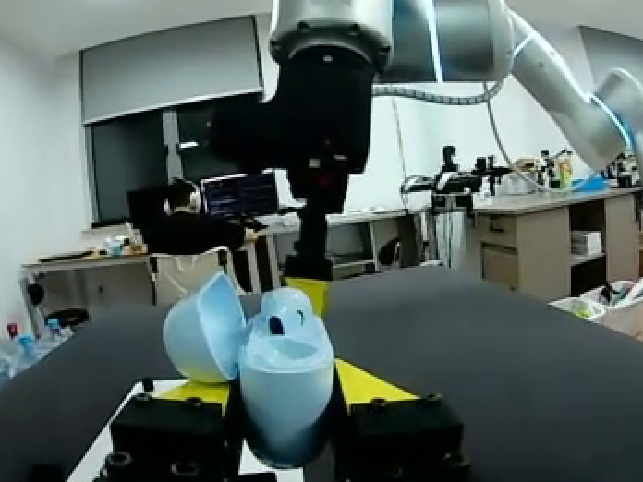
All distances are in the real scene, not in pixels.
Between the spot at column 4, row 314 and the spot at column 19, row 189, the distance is 91 centimeters.
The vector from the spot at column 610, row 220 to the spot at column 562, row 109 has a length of 169 centimeters.
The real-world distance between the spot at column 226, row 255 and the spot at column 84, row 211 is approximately 175 centimeters.
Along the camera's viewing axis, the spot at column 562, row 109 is 56 centimeters out.
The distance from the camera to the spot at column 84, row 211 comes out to 277 centimeters.
